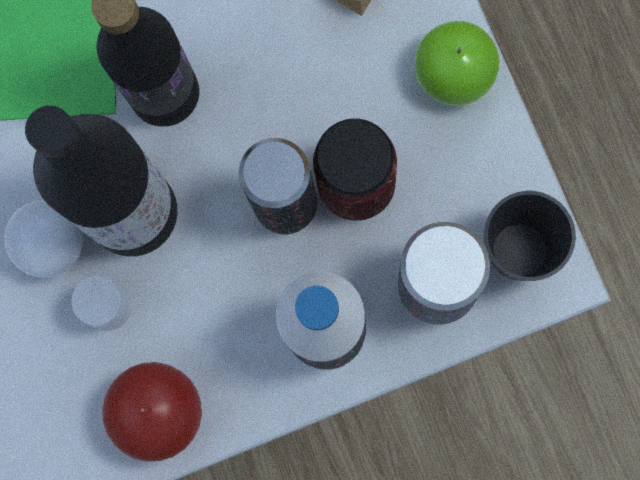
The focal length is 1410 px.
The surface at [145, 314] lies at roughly 115.9 centimeters from the camera.
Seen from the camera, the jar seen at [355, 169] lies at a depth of 105.9 centimeters.
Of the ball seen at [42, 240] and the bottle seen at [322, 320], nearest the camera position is the bottle.
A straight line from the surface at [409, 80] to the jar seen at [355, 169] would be 15.2 centimeters long.
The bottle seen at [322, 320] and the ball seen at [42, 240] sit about 27.0 centimeters from each other.
